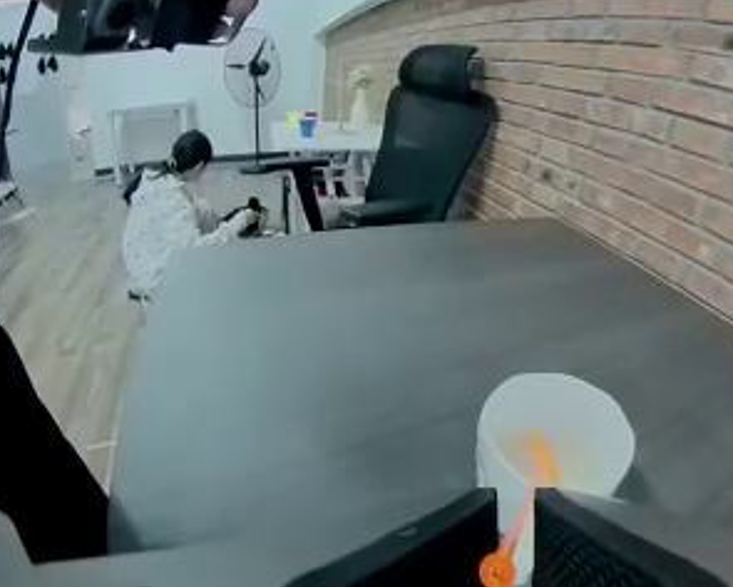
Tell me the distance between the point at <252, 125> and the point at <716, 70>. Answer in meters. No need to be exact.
It's about 4.17 meters.

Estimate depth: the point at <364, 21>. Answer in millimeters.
It's 2293 millimeters away.

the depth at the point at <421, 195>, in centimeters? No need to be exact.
Depth: 121 centimeters.

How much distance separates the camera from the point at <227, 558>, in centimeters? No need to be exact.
Close to 23 centimeters.

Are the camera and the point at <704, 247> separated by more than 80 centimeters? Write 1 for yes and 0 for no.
0

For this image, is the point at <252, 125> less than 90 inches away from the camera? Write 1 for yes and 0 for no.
0

